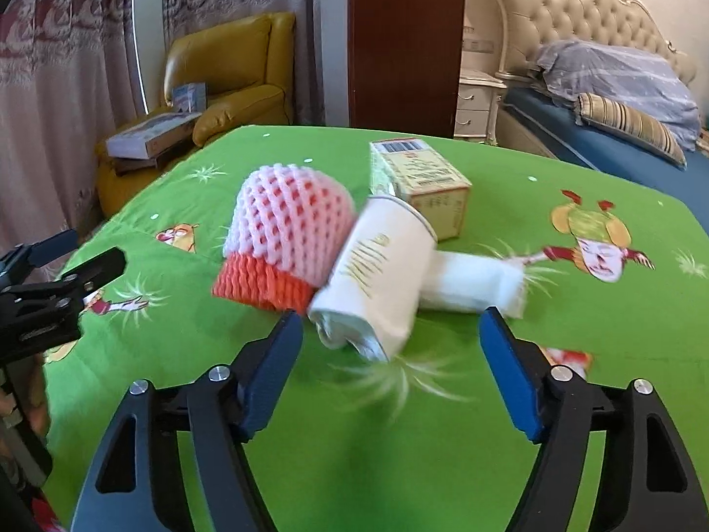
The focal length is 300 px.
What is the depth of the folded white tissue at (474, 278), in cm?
18.2
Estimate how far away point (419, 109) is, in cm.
69.4
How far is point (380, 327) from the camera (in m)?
0.134
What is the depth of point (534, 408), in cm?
6.4
